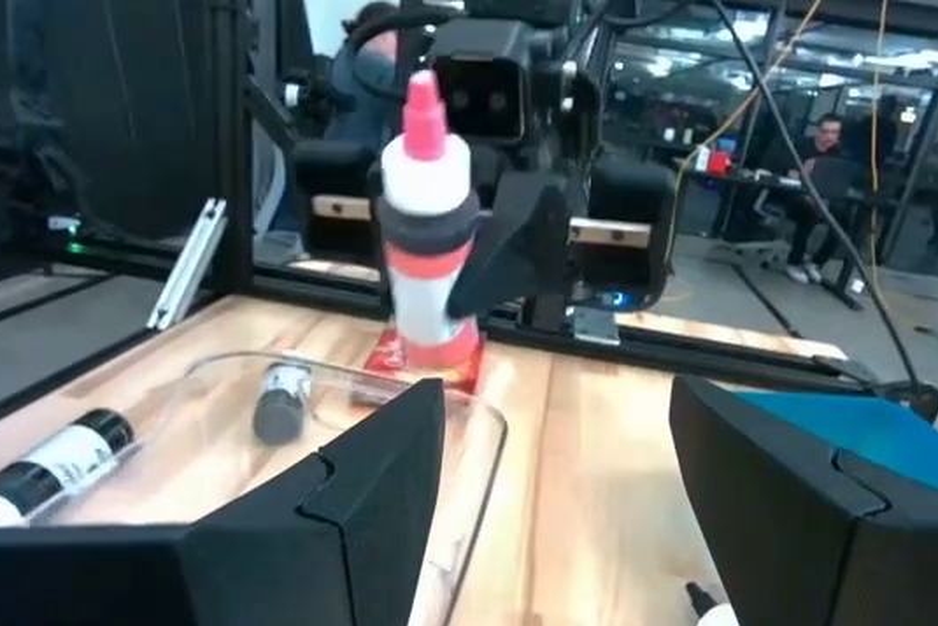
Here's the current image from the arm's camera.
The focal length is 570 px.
Suppose a depth sensor read the red cap seen at (425, 113) as exactly as far away as the white label seen at (74, 455), and the reading for the white label seen at (74, 455) was accurate. Was the reading for the red cap seen at (425, 113) too low or too high?
Answer:
too high
If the picture were mirrored top-to-bottom, would the red cap seen at (425, 113) then sit nearer the top edge than the white label seen at (74, 455)?
Answer:
no
One person says the red cap seen at (425, 113) is left of the white label seen at (74, 455) in the camera view; another says right. Which word did the correct person use: right or left?
Answer:
right
If the red cap seen at (425, 113) were perfectly sharp in this shot, would any blur on the white label seen at (74, 455) come from it being behind the focus or in front of the focus?
Answer:
behind the focus
If a scanner bar swept this photo starting at its right side, which would it pass over sooner, the white label seen at (74, 455) or the red cap seen at (425, 113)?
Answer:
the red cap
